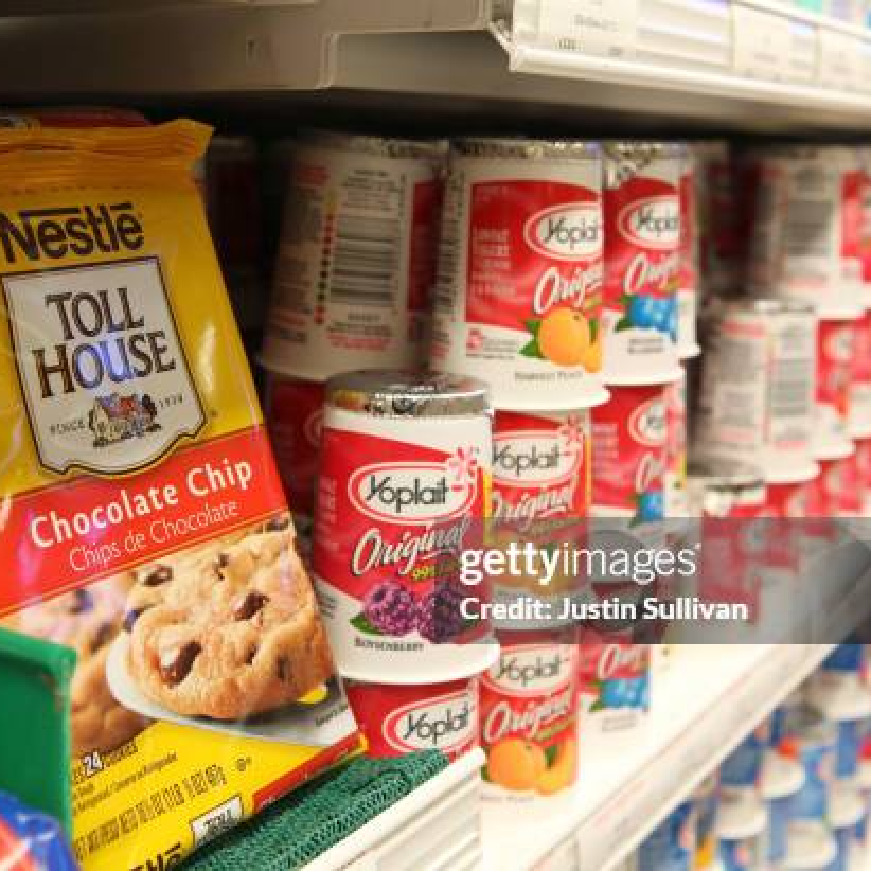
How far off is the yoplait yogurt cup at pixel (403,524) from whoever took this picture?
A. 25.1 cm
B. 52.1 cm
B.
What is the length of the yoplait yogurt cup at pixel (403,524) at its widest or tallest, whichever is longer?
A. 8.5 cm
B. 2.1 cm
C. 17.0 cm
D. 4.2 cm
A.
